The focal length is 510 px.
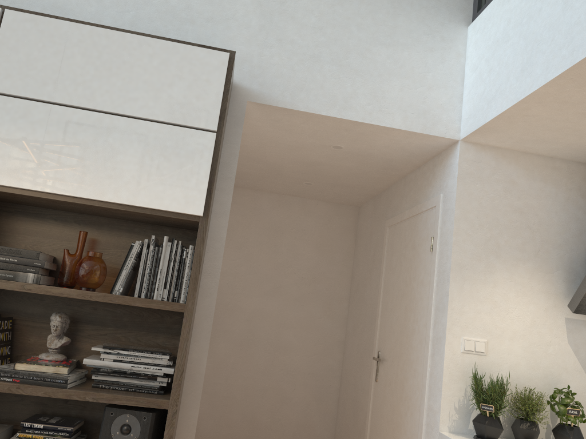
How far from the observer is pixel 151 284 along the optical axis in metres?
2.24

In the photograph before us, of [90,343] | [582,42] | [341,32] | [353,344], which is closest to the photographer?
[582,42]

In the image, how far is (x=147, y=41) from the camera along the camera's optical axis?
2292 mm

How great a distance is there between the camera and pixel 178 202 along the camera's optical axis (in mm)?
2193

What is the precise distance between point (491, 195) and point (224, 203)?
1468mm

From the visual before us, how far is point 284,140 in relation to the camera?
10.6 ft

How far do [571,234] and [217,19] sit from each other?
229 cm

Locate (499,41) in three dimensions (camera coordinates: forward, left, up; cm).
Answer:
(256, -104, 90)

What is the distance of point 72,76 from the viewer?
221 centimetres

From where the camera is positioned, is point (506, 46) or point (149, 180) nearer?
point (149, 180)

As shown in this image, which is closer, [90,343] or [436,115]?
[90,343]

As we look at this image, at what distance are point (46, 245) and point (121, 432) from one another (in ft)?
3.08

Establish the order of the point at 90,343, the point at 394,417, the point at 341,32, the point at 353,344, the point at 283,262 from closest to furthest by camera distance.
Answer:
the point at 90,343, the point at 341,32, the point at 394,417, the point at 353,344, the point at 283,262

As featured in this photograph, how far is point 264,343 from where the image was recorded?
175 inches

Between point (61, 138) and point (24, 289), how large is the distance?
65 centimetres

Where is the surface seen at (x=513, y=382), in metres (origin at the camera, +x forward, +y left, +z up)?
(2.65, -1.15, -0.85)

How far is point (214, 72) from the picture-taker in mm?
2316

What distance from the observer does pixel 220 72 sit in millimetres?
2321

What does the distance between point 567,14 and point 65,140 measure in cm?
213

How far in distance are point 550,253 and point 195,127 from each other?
2.03 meters

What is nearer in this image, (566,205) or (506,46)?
(506,46)

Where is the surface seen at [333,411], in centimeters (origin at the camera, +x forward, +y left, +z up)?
(444, -35, -168)

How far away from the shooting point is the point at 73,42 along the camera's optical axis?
2.24m
